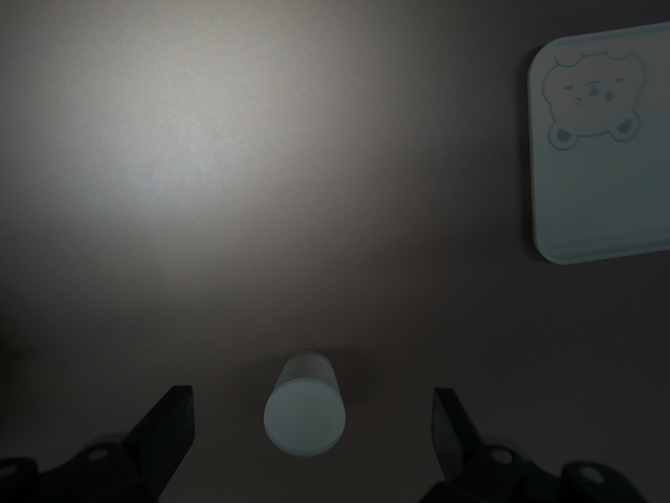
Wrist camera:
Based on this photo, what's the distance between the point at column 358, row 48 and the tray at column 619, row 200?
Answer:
12.3 inches or so.
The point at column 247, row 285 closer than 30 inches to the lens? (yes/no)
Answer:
yes
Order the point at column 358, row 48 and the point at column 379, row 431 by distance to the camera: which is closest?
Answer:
Going with the point at column 358, row 48.
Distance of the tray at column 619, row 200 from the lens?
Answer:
The depth is 16.6 inches.
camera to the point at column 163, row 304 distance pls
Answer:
Around 17.1 inches.
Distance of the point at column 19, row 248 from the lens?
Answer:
Depth: 16.5 inches.
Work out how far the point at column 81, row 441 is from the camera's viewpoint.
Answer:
About 18.4 inches from the camera.
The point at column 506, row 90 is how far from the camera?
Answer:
That's 15.7 inches.
